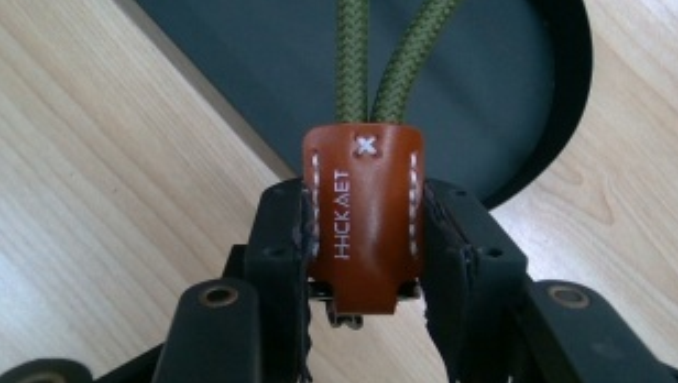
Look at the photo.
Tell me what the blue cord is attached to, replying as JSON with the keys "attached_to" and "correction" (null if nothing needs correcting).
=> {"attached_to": "a brown leather piece with white stitching", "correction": "the cord is green, not blue"}
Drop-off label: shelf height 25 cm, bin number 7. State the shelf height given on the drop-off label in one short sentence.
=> The shelf height on the label is 25 cm.
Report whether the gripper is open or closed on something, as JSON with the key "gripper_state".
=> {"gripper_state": "closed on something"}
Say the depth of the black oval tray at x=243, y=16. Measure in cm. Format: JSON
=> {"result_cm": 23.3}
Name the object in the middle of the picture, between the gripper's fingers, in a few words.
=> A brown leather strap holder with a cord
